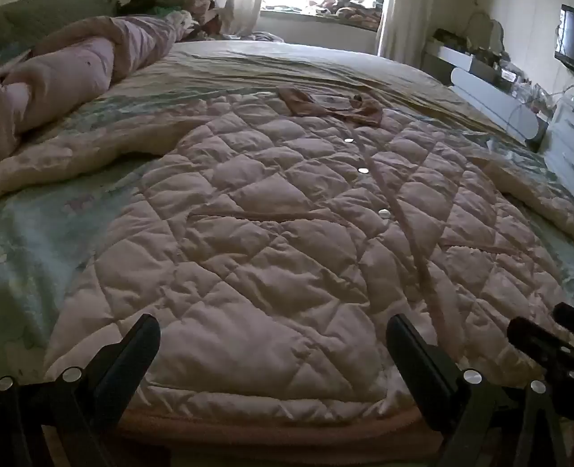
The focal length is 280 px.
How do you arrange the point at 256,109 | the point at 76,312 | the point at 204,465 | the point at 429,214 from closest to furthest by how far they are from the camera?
the point at 204,465
the point at 76,312
the point at 429,214
the point at 256,109

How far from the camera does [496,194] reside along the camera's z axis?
0.36m

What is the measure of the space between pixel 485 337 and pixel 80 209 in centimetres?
46.4

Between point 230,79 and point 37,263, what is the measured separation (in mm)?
712

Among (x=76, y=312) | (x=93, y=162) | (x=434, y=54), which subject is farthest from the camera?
(x=434, y=54)

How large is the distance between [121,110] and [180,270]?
579 millimetres

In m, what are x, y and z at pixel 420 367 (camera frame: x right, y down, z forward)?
(0.046, 0.045, 0.077)

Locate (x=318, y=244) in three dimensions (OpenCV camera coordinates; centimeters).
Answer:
(2.5, 0.9, 21.6)

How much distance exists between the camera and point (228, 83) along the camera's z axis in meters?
0.68

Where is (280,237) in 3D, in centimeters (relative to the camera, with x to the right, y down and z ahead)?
(-0.5, 0.3, 21.9)

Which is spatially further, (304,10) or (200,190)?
(304,10)

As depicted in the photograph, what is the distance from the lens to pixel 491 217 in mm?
304

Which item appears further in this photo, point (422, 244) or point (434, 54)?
point (434, 54)

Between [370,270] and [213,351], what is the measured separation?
5.27 inches

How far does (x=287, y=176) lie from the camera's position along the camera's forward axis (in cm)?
31.1

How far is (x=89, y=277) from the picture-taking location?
15.7cm

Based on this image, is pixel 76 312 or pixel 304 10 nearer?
pixel 76 312

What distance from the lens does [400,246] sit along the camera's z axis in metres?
0.24

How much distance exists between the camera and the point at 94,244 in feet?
0.79

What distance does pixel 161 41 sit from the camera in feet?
2.94

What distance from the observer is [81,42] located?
53.2 centimetres

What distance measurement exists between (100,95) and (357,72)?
93.0 centimetres
